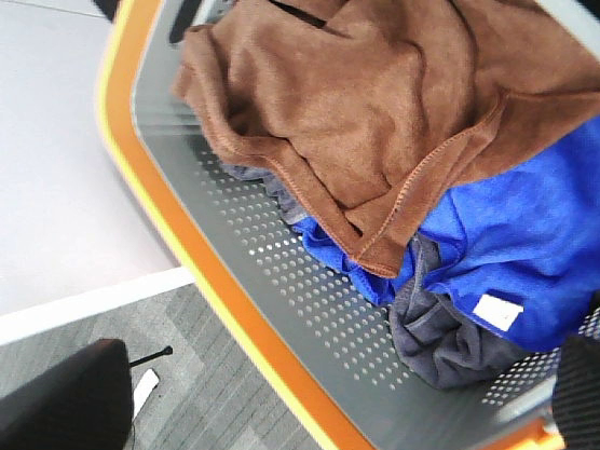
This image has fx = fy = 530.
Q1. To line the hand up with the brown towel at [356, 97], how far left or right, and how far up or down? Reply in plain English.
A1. Relative to where the gripper currently aims, the brown towel at [356, 97] lies 1.5 cm right and 2.6 cm up.

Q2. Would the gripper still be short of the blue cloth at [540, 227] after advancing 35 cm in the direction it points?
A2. no

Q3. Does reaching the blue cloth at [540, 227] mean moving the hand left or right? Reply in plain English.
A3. To reach the blue cloth at [540, 227], the hand has to go right.

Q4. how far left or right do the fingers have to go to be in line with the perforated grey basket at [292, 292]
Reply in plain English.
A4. The lateral shift required before the jaws line up with the perforated grey basket at [292, 292] is 3.6 cm left.

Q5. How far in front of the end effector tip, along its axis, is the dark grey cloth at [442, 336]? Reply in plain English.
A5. The axial distance from the jaws to the dark grey cloth at [442, 336] is 26.2 cm.

